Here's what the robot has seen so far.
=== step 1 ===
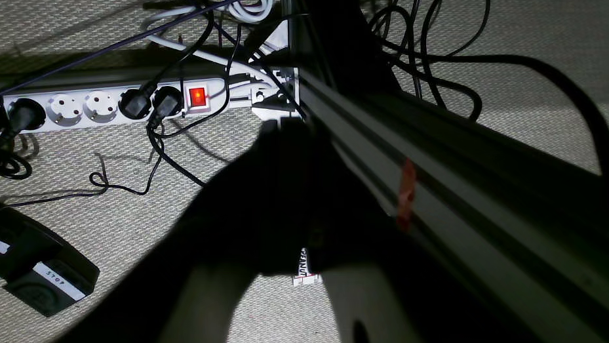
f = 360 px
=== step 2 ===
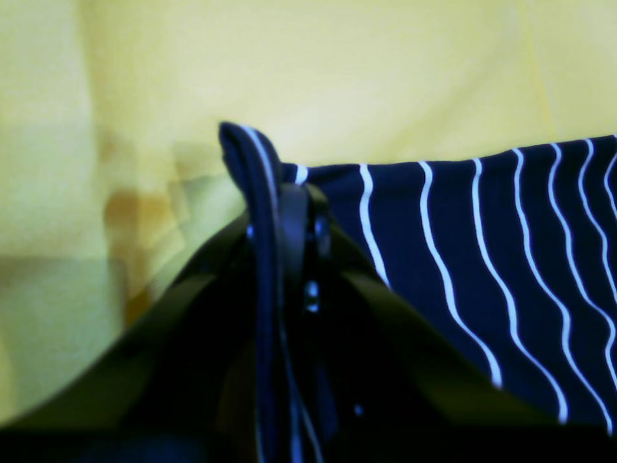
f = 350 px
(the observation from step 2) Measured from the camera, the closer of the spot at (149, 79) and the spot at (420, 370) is the spot at (420, 370).
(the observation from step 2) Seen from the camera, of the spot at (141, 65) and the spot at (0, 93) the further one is the spot at (141, 65).
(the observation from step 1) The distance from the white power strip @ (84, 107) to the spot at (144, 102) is 7.7 cm.
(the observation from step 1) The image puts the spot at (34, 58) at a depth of 43.1 cm.
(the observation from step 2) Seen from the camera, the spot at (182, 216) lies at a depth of 12.5 cm.
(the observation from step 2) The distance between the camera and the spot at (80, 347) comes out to 10.4 cm.
